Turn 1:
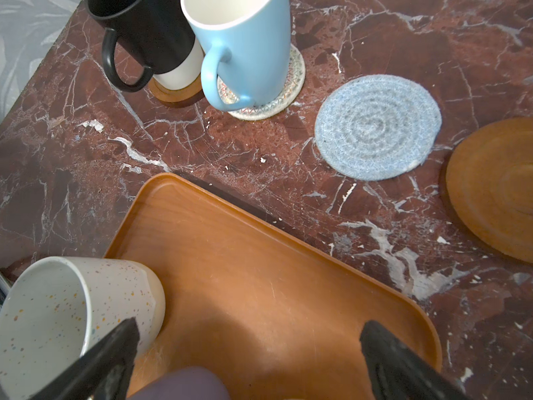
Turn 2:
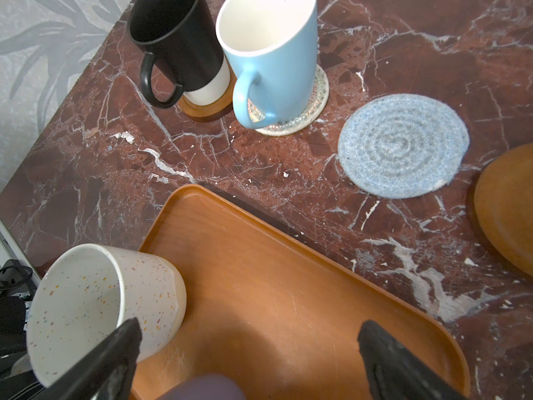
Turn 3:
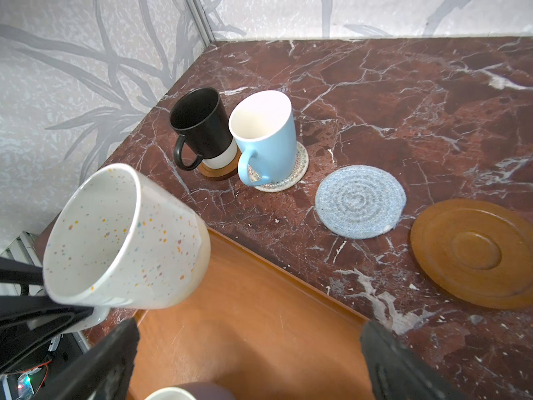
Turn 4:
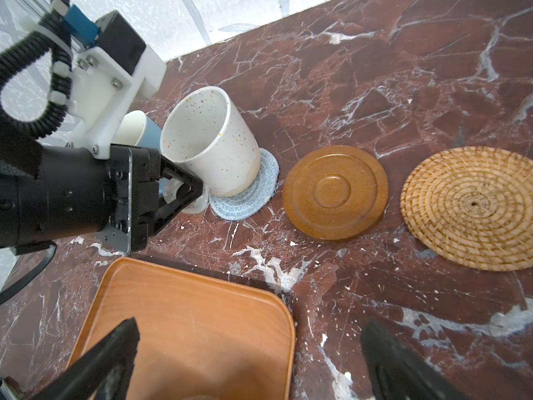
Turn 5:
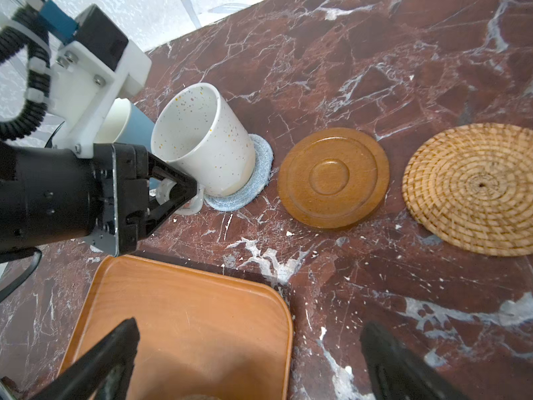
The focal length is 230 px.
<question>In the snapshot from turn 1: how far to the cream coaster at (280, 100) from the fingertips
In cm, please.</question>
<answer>~22.5 centimeters.</answer>
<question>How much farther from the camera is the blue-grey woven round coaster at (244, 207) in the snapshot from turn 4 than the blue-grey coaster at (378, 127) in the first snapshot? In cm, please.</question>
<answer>8.2 centimeters.</answer>
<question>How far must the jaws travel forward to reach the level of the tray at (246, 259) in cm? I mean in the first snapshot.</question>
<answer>~11.4 centimeters.</answer>
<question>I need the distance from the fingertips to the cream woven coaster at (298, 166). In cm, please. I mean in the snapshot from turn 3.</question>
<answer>~29.6 centimeters.</answer>
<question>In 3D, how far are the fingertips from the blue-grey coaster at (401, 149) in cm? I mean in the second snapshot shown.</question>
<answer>~21.7 centimeters.</answer>
